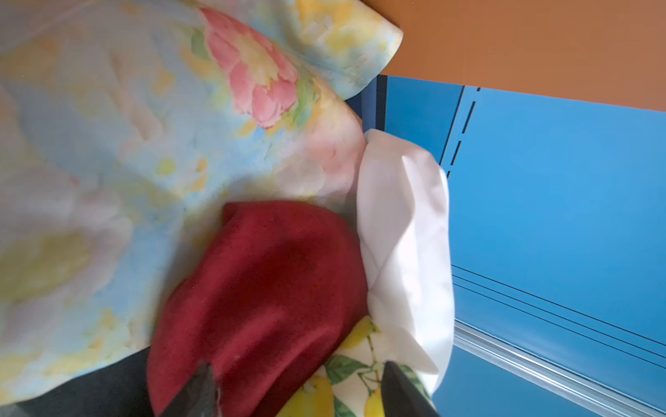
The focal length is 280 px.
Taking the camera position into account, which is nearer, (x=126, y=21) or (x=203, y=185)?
(x=126, y=21)

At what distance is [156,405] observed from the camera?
10.8 centimetres

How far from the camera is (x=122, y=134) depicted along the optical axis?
8.2cm

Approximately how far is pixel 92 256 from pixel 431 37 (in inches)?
9.97

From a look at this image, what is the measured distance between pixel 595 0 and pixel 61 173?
0.887 ft

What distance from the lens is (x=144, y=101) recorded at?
0.278 ft

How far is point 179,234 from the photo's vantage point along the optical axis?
0.114 metres

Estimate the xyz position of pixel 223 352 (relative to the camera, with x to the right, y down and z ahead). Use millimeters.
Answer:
(-45, 55, 108)

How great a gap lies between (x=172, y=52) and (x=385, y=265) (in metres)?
0.123

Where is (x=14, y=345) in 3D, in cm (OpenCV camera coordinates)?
(-9.2, 3.7, 6.9)

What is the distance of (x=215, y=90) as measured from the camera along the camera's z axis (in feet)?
0.325

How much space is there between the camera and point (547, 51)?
8.27 inches

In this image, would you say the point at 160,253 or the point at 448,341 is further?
the point at 448,341

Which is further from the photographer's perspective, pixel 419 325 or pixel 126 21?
pixel 419 325

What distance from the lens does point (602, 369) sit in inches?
22.14

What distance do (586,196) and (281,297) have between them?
30.9cm

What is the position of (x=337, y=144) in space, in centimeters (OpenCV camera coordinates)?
(0.1, -3.5, 16.8)

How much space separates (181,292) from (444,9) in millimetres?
238

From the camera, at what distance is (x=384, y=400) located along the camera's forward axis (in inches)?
3.70

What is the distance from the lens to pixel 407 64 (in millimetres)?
254

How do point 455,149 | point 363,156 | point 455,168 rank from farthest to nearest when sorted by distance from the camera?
point 455,168
point 455,149
point 363,156

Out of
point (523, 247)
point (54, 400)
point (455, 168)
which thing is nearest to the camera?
point (54, 400)

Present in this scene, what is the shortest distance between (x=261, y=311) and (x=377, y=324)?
0.055 m
